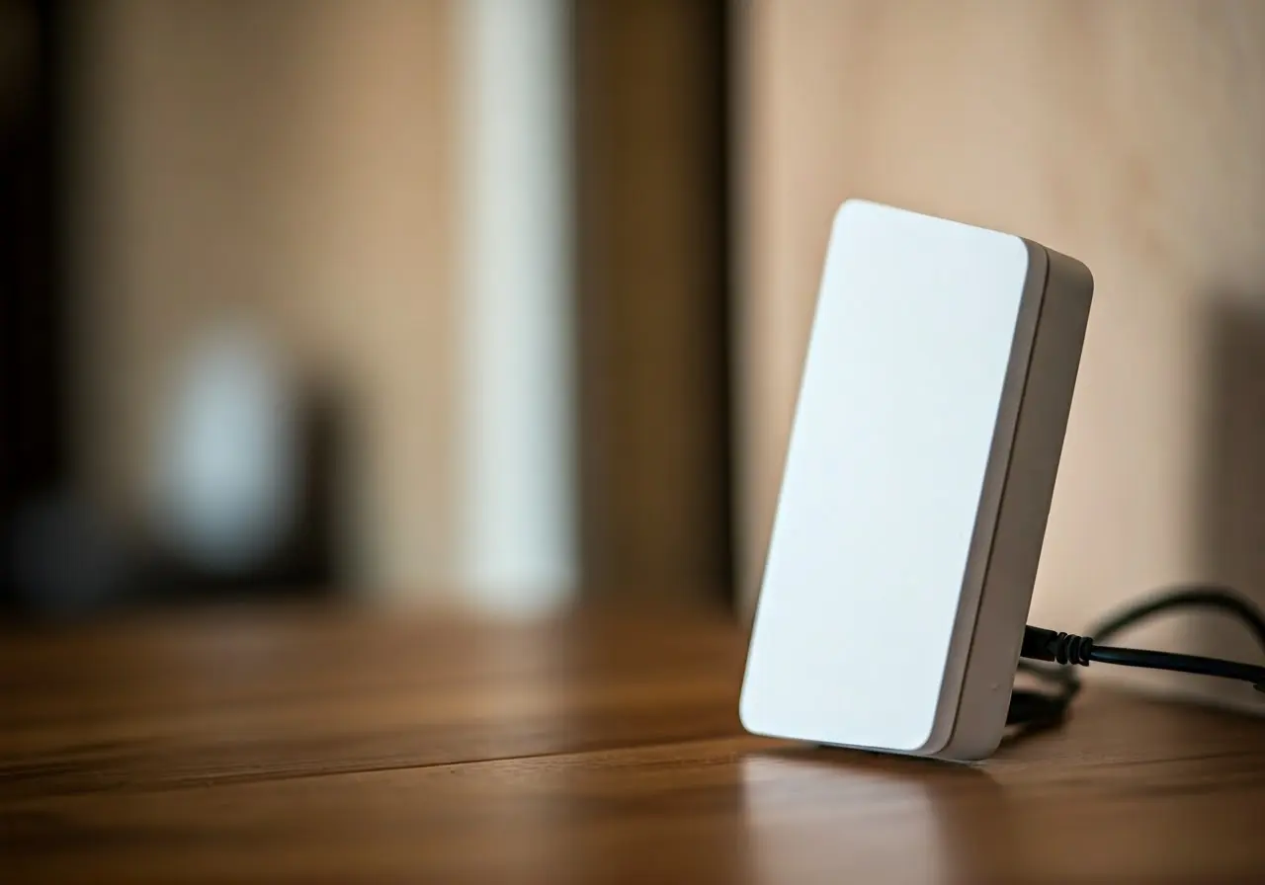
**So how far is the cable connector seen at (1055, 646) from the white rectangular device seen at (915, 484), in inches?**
About 1.9 in, straight-line.

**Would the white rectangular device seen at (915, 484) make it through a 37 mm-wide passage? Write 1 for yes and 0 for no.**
0

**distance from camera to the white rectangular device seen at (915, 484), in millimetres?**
The camera is 395 mm from the white rectangular device seen at (915, 484).

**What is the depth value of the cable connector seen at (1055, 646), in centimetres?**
Roughly 41.3 cm from the viewpoint.

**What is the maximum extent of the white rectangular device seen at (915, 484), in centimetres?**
I'd say 10.4 cm.

